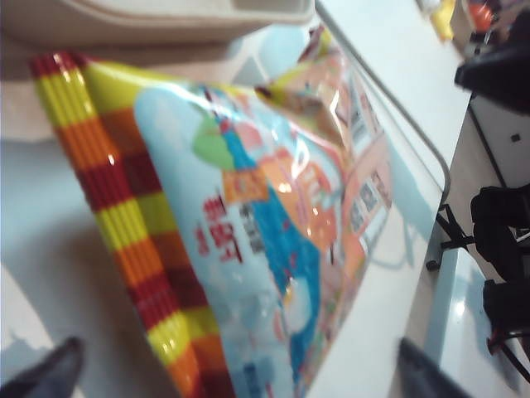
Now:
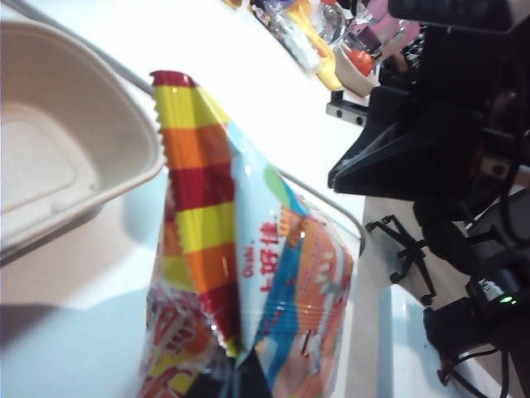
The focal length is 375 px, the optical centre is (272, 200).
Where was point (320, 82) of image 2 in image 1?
[432, 26]
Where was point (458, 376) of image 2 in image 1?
[506, 349]
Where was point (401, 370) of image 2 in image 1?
[455, 322]
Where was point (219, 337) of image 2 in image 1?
moved
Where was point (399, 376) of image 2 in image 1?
[452, 327]
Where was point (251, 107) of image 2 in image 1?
[369, 20]
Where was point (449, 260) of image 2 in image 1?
[494, 263]
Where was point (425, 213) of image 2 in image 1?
[483, 210]
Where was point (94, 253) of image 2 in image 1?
hidden
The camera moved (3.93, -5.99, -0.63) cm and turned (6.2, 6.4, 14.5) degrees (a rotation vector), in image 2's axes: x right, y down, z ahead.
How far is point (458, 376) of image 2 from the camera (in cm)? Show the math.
Match in image 1: (506, 349)
Lens distortion: small
Without the rotation = (506, 349) rotated by (-6.2, -6.4, -14.5) degrees = (493, 328)
Shift in y = 328 - 376 = -48 px
Pixels from centre = 328 - 200 = 128 px
Depth = (focal length * move down - pixels from centre * move ahead) / shift = (375 * (-5.99) - 128 * (-0.63)) / (-48) = (-2246.25 - (-80.64)) / (-48) = -2165.61 / (-48) = 45.1 cm
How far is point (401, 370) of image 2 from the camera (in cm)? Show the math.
Match in image 1: (455, 322)
Lens distortion: small
Without the rotation = (455, 322) rotated by (-6.2, -6.4, -14.5) degrees = (440, 316)
Shift in y = 316 - 370 = -54 px
Pixels from centre = 316 - 200 = 116 px
Depth = (focal length * move down - pixels from centre * move ahead) / shift = (375 * (-5.99) - 116 * (-0.63)) / (-54) = (-2246.25 - (-73.08)) / (-54) = -2173.17 / (-54) = 40.2 cm
